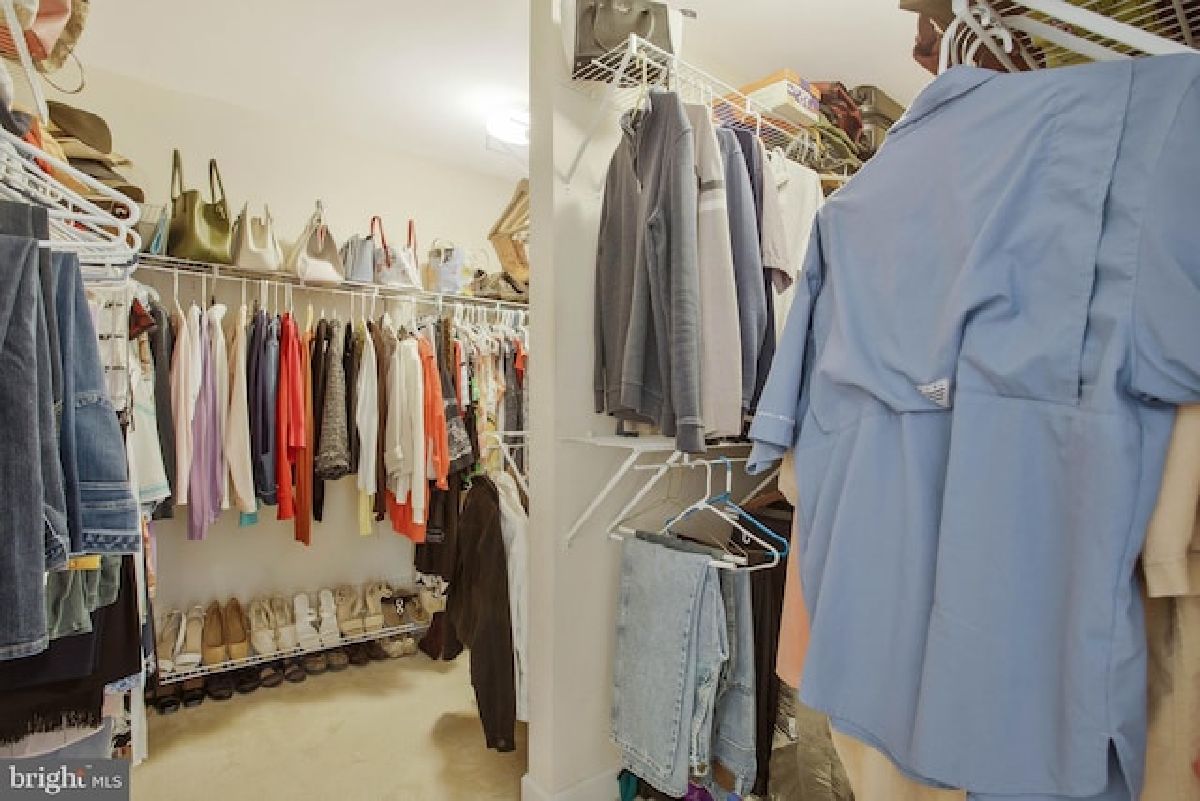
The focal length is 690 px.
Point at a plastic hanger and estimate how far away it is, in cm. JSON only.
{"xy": [735, 518], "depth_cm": 144.9}
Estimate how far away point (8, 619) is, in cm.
87.5
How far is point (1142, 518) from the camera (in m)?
0.70
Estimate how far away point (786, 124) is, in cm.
172.8
